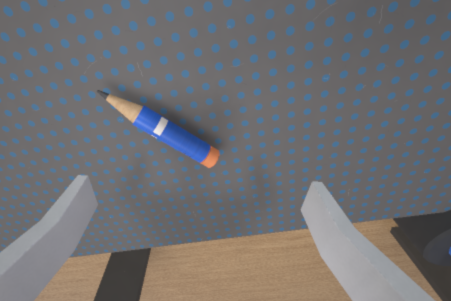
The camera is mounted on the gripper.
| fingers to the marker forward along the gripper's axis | 7.9 cm |
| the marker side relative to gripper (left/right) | left |
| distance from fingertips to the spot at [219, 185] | 13.0 cm |
